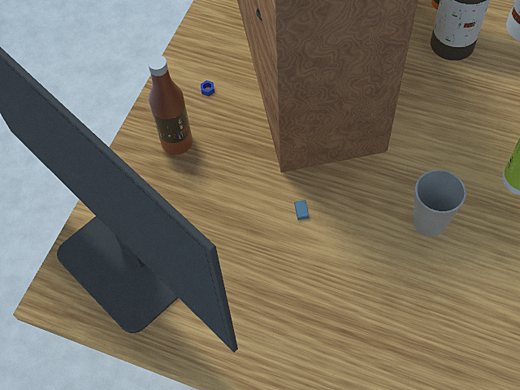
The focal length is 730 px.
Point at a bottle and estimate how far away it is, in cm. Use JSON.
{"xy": [168, 109], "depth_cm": 124.4}
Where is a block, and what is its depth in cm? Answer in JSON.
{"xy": [301, 210], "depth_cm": 128.5}
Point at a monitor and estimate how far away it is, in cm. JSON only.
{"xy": [122, 214], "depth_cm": 98.0}
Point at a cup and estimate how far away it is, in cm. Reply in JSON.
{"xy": [439, 197], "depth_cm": 125.3}
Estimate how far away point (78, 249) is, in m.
1.266
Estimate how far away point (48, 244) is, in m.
2.299
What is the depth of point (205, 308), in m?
0.983
